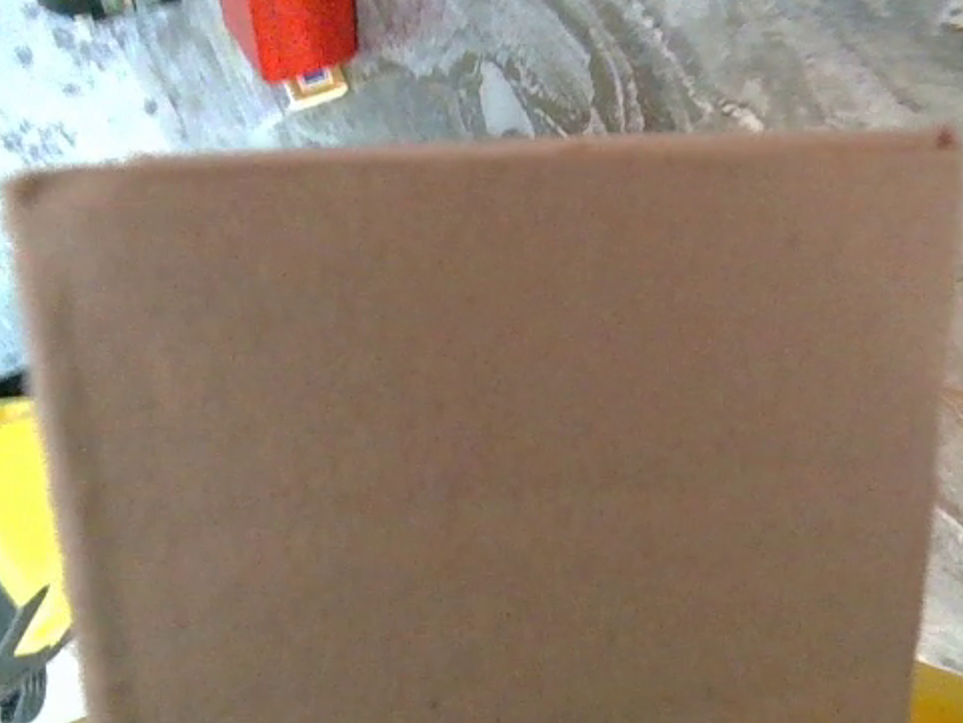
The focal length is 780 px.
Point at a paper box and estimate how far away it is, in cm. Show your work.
Pixel: (501, 479)
Endpoints: (56, 508), (935, 481)
Span in the image = √((935 - 56)² + (508 - 481)²) = 879 px
Actual span ≈ 5.3 cm
Distance from the camera = focal length × actual span / span in the image = 780 × 5.3 / 879 = 4.7 cm
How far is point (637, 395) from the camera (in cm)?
4.8
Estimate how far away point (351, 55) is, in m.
0.23
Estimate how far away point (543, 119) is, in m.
0.17
